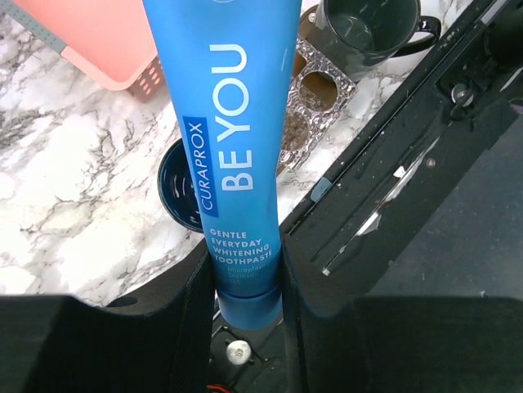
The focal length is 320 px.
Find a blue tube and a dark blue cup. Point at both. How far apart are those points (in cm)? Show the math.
Blue tube: pixel (225, 51), depth ≈ 8.0 cm
Dark blue cup: pixel (175, 182), depth ≈ 28.8 cm
Offset across the image ≈ 7.4 cm
Depth offset = 28.8 - 8.0 = 20.8 cm
Straight-line distance = sqrt(offset across the image^2 + depth offset^2) = sqrt(7.4^2 + 20.8^2) = 22.1 cm
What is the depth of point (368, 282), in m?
0.405
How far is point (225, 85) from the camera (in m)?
0.084
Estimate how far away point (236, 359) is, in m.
0.099
